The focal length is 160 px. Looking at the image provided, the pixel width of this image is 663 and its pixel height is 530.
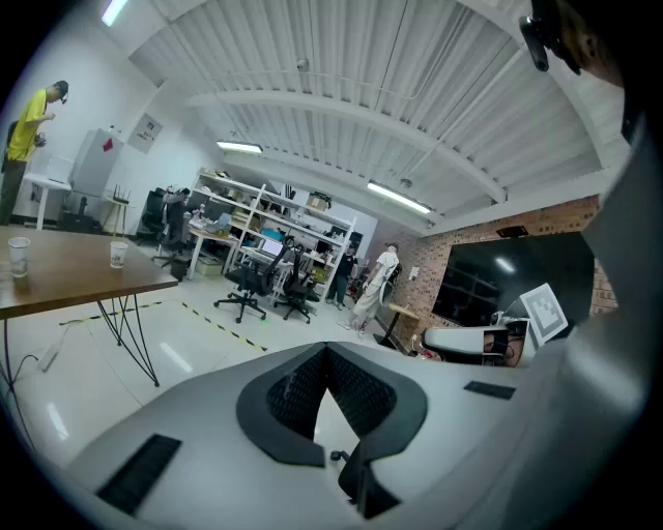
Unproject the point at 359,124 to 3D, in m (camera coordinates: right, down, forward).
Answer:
(0.446, -1.880, 1.747)

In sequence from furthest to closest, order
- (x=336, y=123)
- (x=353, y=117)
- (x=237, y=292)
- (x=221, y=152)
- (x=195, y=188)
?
(x=221, y=152)
(x=195, y=188)
(x=237, y=292)
(x=336, y=123)
(x=353, y=117)

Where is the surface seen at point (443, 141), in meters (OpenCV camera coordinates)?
(1.411, -1.451, 1.368)

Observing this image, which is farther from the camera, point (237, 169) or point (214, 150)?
point (237, 169)

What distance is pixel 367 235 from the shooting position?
6.392 metres

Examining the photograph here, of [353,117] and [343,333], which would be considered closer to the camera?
[353,117]

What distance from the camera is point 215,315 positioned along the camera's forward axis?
1.537 meters

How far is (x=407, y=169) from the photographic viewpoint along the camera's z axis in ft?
7.402

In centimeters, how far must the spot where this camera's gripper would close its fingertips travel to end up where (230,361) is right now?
146.8

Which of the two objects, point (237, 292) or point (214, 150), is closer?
point (237, 292)

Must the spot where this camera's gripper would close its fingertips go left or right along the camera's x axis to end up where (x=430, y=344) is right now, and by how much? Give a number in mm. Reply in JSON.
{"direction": "right", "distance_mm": 113}

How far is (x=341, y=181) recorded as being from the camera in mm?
3371

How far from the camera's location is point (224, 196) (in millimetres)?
3387

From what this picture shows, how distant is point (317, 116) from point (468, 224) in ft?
9.863

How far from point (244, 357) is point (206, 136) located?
15.174ft

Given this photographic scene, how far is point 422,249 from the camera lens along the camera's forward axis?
347.9 centimetres

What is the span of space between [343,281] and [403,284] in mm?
1551

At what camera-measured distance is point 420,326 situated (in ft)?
8.202

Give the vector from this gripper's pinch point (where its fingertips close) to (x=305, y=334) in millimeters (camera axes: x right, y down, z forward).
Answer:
(-322, 983, 1928)

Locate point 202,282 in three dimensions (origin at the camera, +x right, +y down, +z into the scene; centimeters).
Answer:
(-196.6, 34.5, 207.2)

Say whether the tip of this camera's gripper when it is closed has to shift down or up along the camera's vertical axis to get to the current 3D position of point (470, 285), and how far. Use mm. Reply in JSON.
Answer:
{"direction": "down", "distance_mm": 165}

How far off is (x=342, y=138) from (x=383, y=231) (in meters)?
4.848

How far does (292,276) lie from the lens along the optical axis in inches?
93.71

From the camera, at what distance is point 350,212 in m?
5.977

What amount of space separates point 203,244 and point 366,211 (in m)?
3.984

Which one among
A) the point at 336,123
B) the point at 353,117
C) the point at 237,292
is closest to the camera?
the point at 353,117

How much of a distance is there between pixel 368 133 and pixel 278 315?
302.1 centimetres
